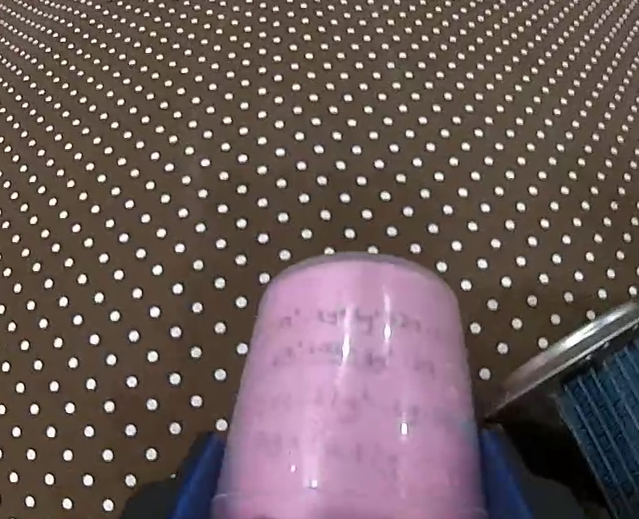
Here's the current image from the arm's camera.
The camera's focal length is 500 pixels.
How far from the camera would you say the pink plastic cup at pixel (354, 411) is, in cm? roughly 9.2 cm
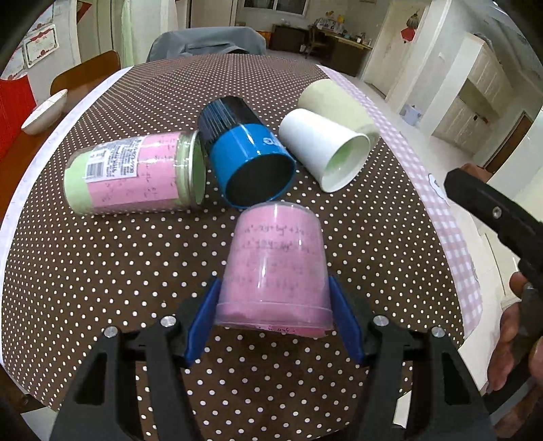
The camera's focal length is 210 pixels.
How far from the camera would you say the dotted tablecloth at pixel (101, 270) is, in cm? roughly 13.6 cm
